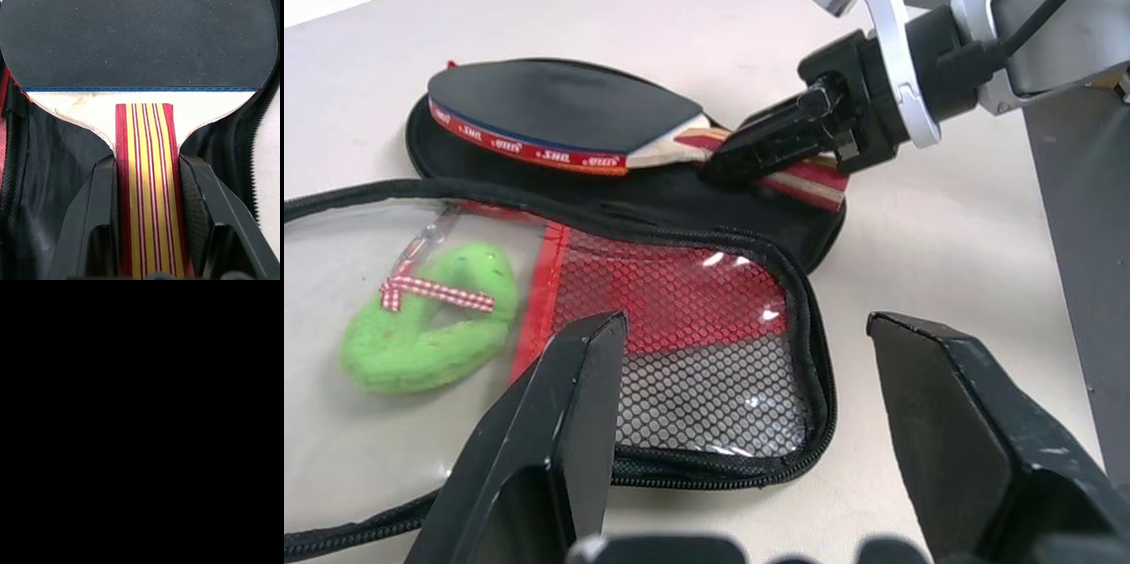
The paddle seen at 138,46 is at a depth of 4.4 in.
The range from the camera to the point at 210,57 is 4.5 in.
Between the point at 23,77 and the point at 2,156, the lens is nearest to the point at 23,77.
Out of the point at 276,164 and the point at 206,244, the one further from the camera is the point at 276,164.
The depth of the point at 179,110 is 4.1 in.
